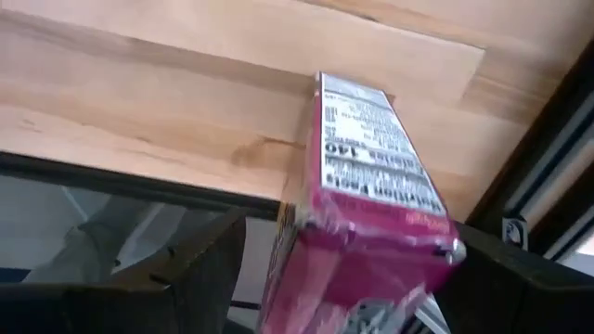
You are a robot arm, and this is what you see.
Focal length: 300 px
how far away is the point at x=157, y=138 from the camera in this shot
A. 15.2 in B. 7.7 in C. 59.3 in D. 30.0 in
B
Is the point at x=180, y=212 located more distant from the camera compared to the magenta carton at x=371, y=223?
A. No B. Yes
B
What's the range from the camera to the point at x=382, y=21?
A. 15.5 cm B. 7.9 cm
A
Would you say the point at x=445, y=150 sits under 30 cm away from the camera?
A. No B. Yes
B
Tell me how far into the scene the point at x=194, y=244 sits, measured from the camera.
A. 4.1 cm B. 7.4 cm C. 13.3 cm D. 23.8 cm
B
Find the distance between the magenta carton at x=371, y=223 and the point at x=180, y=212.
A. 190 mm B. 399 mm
A
